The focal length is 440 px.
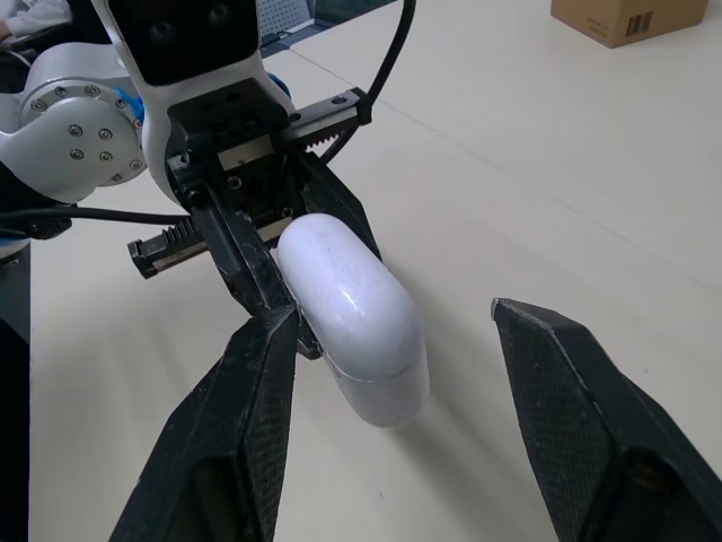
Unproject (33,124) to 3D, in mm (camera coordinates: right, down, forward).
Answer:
(-151, -68, 199)

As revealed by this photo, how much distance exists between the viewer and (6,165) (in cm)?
20.7

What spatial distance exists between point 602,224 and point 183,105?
0.29 meters

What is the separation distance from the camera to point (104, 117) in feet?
0.67

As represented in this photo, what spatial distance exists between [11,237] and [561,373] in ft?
0.93

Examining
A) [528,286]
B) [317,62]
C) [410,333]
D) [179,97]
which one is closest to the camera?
[410,333]

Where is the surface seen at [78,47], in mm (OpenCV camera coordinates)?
(-138, -109, 211)

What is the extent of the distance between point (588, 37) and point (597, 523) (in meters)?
0.61

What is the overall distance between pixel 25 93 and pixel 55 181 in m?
0.04

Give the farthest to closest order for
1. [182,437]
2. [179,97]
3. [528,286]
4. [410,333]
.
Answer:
[528,286]
[179,97]
[410,333]
[182,437]

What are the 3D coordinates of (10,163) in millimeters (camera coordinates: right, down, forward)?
(-167, -52, 207)

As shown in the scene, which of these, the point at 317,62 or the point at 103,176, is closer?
the point at 103,176

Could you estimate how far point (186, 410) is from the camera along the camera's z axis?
6.6cm

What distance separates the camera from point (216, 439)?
0.06 meters

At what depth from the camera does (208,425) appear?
0.06 m

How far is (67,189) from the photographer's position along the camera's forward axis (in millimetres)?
226

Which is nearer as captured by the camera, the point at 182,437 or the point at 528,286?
the point at 182,437

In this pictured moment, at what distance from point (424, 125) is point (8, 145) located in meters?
0.36

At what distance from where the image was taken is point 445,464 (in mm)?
226

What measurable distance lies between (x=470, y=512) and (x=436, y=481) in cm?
2.1

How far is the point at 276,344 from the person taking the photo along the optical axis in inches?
3.15

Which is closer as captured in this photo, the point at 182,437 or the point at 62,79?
the point at 182,437

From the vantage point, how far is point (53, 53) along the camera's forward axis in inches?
8.21
